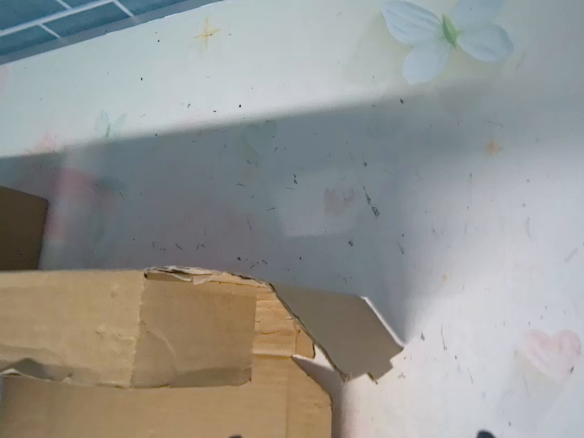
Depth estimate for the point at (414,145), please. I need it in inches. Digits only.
11.7

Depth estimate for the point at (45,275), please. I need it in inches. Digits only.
7.9

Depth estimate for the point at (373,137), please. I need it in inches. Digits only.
12.5

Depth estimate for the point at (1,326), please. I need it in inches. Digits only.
8.0

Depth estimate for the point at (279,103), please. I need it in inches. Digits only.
14.5

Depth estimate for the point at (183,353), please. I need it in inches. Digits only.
7.0

